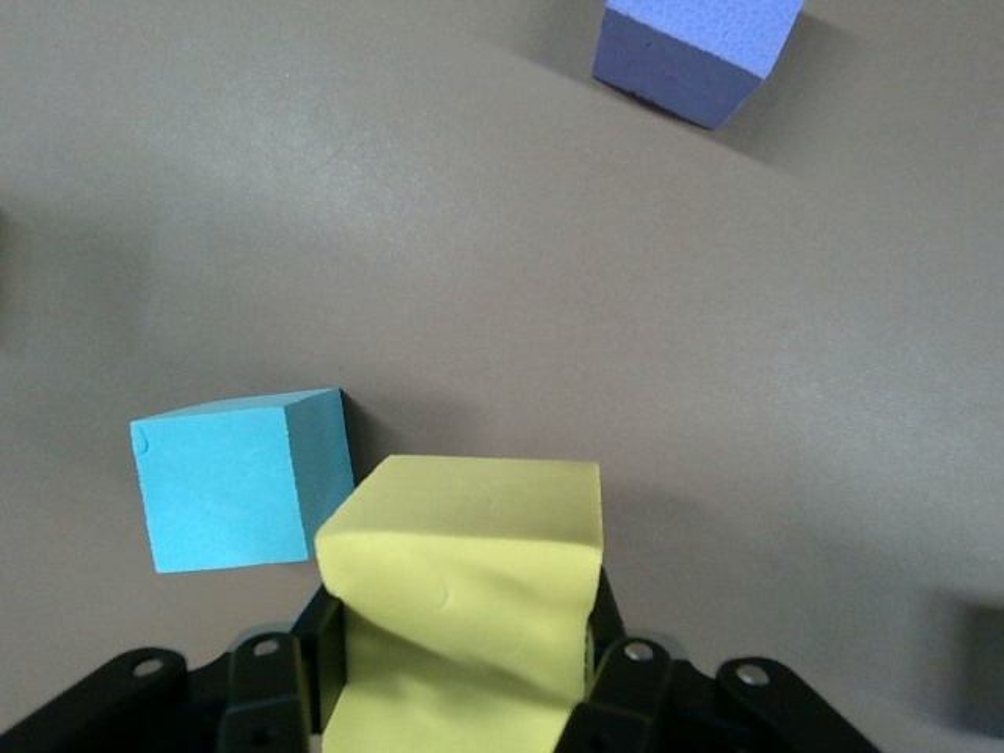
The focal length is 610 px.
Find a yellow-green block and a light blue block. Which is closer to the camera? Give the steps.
Yellow-green block: at (461, 560), depth ≈ 13.1 cm
Light blue block: at (245, 474), depth ≈ 22.4 cm
Depths: 13.1 < 22.4
Closer to the camera: yellow-green block
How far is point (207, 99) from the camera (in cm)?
27.3
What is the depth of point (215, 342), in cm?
28.3
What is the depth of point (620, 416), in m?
0.272
